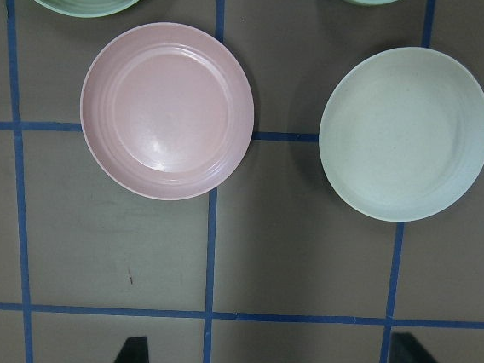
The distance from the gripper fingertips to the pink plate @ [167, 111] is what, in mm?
~369 mm.
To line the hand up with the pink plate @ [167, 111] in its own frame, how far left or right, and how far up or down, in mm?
Left by 97 mm and up by 130 mm.
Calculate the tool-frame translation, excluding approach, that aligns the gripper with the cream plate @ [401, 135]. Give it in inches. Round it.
Right by 7 in and up by 4 in.
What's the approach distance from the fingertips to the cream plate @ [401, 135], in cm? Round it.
~33 cm.
